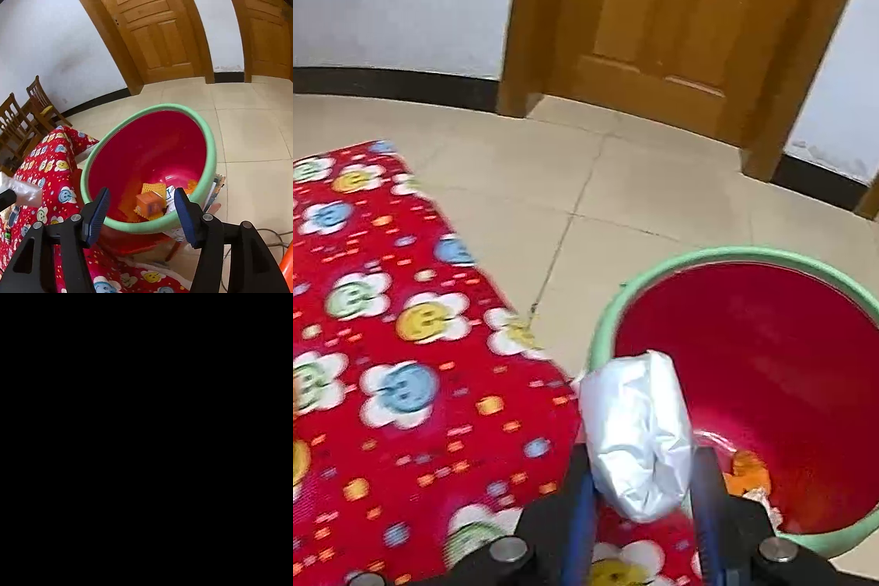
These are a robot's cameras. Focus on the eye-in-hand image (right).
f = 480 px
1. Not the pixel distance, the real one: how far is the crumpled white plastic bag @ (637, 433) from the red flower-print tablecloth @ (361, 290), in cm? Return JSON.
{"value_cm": 21.7}
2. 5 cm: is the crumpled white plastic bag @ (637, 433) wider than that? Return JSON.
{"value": false}
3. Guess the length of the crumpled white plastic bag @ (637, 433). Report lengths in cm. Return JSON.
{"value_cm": 3.7}
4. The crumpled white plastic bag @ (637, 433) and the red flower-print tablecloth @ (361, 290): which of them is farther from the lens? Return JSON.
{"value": "red flower-print tablecloth"}
